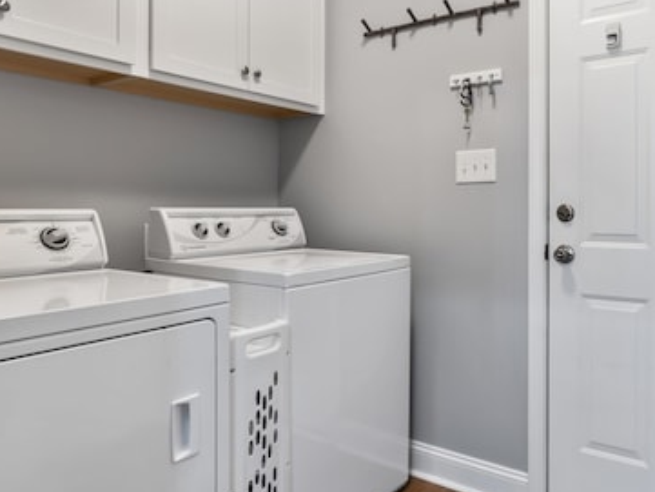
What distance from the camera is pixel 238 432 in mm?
1552

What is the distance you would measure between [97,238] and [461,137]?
4.24 feet

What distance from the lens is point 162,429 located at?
4.46 ft

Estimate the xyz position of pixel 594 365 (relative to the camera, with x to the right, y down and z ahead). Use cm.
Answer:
(90, 40, 173)

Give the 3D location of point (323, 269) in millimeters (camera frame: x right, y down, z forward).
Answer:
(1, 69, 1752)

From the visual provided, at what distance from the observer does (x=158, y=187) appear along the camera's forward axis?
2.28m

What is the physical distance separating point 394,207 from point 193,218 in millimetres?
774

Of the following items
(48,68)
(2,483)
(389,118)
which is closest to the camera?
(2,483)

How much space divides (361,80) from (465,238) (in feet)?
2.75

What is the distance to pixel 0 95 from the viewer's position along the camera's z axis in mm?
1872

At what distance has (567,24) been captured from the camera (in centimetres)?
167

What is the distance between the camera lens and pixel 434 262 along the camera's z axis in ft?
6.96

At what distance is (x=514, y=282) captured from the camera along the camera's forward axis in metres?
1.90

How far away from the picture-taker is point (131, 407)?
4.27ft

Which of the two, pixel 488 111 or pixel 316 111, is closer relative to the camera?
pixel 488 111

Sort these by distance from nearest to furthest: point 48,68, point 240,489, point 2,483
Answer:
point 2,483 < point 240,489 < point 48,68

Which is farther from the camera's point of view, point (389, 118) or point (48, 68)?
point (389, 118)

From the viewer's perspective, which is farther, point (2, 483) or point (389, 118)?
point (389, 118)

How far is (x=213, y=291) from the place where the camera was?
4.74 ft

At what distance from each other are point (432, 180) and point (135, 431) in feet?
4.29

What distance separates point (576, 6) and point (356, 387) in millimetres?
1494

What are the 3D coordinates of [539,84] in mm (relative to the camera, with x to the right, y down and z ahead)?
(743, -564, 1747)

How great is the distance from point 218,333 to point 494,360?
3.44 feet
